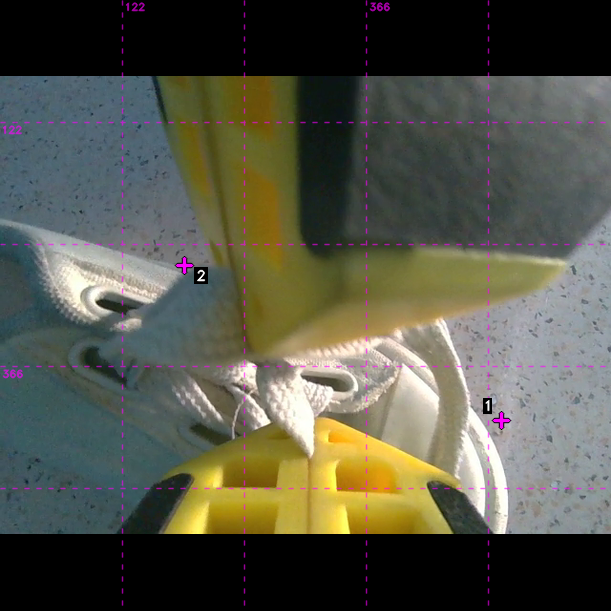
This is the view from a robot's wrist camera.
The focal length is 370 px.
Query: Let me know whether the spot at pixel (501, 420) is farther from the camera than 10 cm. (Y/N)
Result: Y
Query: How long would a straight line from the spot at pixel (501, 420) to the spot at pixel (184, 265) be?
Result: 17.0 cm
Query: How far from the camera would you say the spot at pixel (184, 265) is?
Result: 19.2 cm
